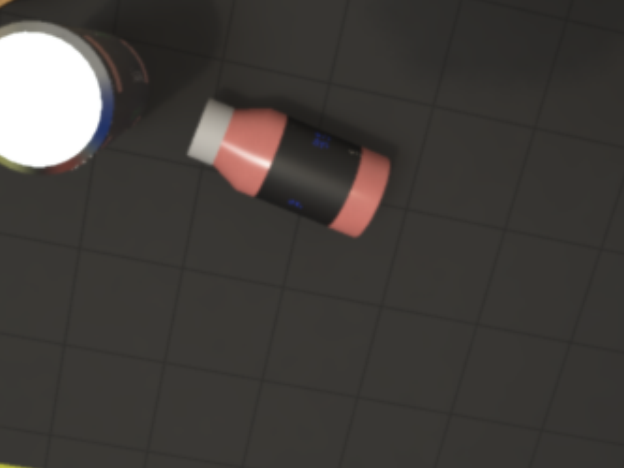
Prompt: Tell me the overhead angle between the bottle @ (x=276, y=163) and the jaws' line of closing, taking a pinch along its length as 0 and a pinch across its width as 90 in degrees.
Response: 22 deg.

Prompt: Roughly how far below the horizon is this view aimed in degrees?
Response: 76 deg.

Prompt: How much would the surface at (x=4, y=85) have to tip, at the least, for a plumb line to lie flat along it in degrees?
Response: 90 deg.

